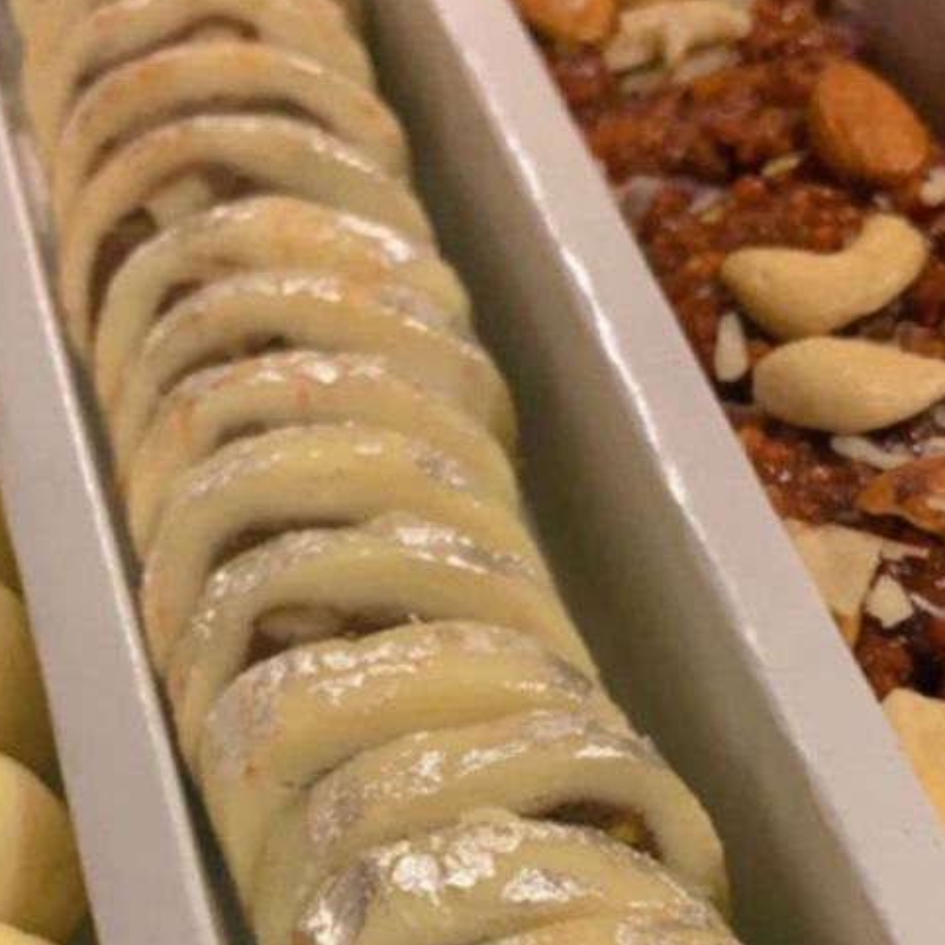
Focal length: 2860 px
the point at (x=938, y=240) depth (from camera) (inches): 11.6
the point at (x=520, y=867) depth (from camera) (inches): 9.0
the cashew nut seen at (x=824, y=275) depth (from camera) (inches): 11.2
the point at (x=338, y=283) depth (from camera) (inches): 11.0
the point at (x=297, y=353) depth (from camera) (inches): 10.8
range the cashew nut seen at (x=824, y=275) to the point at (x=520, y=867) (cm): 8.5
